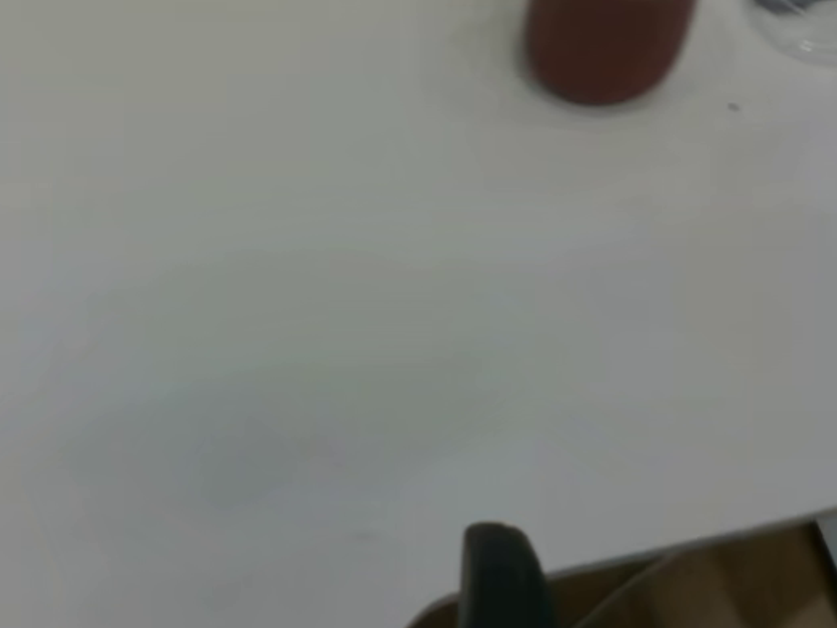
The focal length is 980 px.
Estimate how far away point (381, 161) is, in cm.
55.5
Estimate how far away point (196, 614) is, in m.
0.45
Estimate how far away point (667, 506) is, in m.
0.47
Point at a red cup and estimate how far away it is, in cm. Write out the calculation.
Pixel: (611, 37)
Opposite edges: (524, 38), (685, 38)
Size in the image = 685 − 524 = 161 px
Physical size ≈ 8.7 cm
Depth = focal length × physical size / size in the image = 980 × 8.7 / 161 = 53.0 cm
